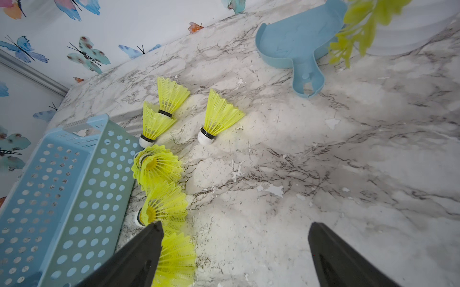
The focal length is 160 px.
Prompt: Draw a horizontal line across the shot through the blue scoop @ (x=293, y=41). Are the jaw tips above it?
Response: no

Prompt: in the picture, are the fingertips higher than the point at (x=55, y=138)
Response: no

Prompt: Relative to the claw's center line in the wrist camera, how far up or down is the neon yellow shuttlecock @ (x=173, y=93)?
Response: up: 0.030 metres

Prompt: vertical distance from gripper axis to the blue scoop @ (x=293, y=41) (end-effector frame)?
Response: up: 0.110 metres

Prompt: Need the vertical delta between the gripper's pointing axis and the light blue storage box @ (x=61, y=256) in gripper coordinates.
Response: down: 0.113 metres

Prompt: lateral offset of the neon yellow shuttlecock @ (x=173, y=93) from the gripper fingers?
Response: left: 0.112 metres

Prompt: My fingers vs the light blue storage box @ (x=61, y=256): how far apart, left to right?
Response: left: 0.205 metres

